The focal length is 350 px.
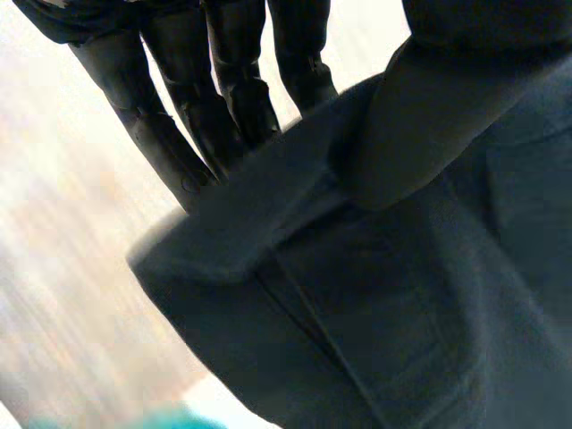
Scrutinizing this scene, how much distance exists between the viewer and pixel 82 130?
592mm

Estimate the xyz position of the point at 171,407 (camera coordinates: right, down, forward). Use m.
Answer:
(-0.213, 0.351, 0.640)

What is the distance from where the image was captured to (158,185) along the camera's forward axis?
629mm

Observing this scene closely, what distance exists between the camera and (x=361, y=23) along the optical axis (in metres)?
0.750

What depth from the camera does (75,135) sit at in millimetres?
589

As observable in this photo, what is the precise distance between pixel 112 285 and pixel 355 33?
69.6 centimetres

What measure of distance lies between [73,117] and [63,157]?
7.0 cm

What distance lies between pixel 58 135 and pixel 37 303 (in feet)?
0.921

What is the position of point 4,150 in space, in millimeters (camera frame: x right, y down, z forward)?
(-454, -108, 558)

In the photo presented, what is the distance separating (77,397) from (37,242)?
271mm

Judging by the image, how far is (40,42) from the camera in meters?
0.570

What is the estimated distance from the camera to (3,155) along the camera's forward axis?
558 mm

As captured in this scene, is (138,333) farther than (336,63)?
No

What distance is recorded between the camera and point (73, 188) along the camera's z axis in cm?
58.9

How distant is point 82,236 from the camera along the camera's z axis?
0.593 metres

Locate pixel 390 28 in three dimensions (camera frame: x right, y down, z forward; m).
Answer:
(0.229, -0.420, 0.771)

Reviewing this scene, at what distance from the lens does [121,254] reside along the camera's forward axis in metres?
0.612

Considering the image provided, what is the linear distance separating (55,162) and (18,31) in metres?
0.213

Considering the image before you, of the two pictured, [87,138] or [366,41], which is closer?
[87,138]

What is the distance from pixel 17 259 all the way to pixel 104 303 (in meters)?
0.150

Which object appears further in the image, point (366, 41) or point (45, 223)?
point (366, 41)
